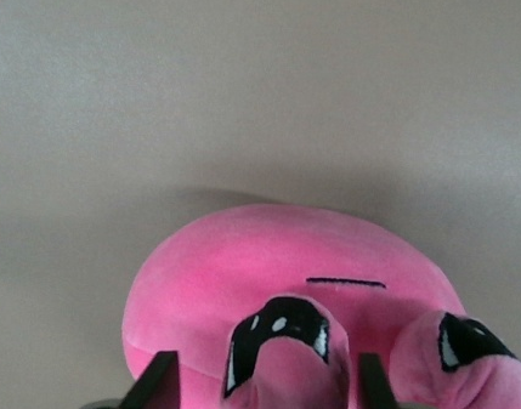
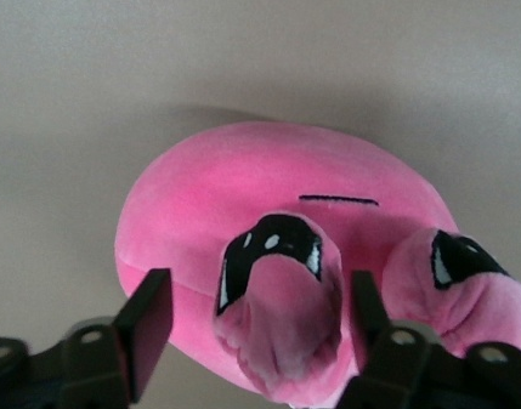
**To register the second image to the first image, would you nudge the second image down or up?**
Down.

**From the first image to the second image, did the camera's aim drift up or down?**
Down.

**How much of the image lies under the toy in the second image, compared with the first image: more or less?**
More.

